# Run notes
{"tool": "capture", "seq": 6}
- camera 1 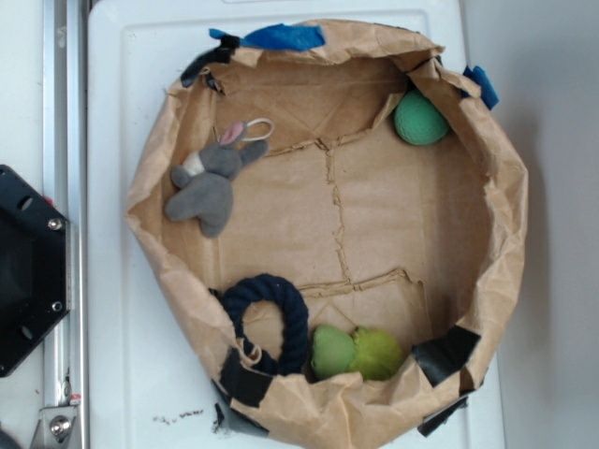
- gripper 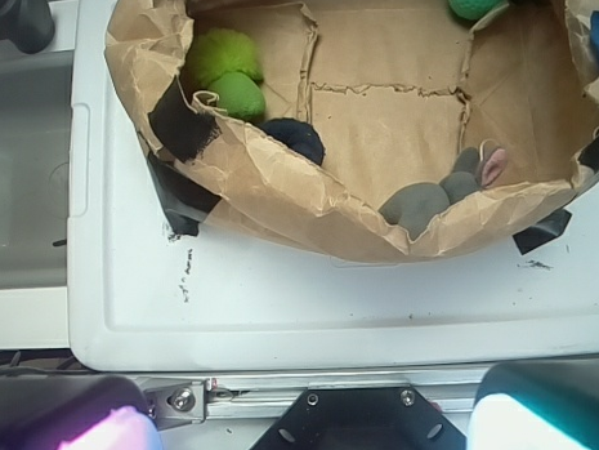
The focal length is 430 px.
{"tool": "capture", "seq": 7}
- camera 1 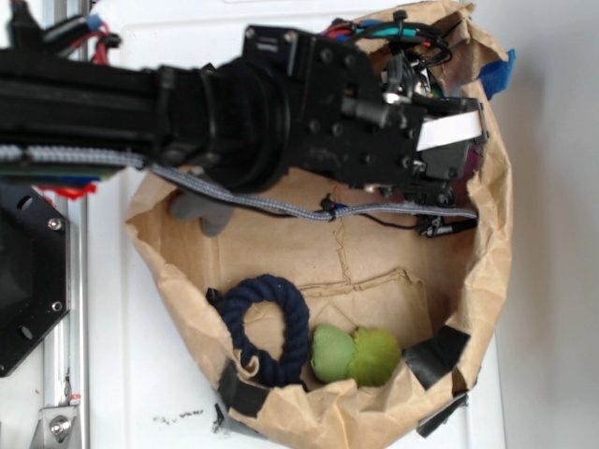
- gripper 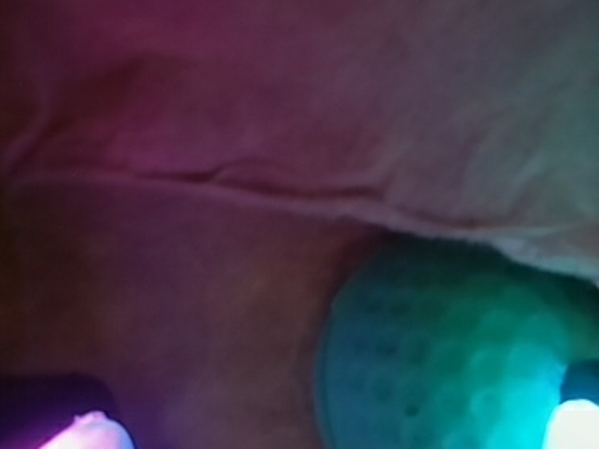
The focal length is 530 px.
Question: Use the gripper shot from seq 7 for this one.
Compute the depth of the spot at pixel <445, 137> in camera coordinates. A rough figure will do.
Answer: I'd say 0.09 metres.

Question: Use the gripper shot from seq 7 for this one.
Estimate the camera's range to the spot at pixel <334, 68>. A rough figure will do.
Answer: I'd estimate 0.09 metres.

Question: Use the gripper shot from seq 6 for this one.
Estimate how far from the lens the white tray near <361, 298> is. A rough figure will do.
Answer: Depth: 0.28 metres.

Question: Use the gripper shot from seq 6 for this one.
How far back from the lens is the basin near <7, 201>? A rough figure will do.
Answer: The camera is 0.38 metres from the basin near <7, 201>.

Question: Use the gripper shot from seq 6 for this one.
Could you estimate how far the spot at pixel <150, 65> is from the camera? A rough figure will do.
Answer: I'd say 0.19 metres.

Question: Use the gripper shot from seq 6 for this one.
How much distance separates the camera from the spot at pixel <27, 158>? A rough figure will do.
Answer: It's about 0.38 metres away.

